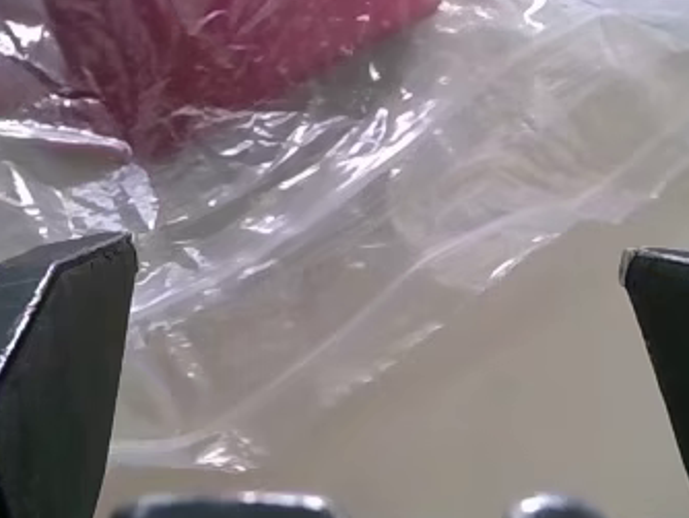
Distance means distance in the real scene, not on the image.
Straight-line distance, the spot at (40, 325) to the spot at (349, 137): 11.2 cm.
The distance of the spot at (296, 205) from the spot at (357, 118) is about 2.6 cm.
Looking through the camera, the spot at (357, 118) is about 17.5 cm away.
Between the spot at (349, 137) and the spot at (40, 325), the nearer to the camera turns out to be the spot at (40, 325).
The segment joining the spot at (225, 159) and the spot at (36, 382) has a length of 10.3 cm.
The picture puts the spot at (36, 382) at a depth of 6.7 cm.
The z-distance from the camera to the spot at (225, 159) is 16.5 cm.
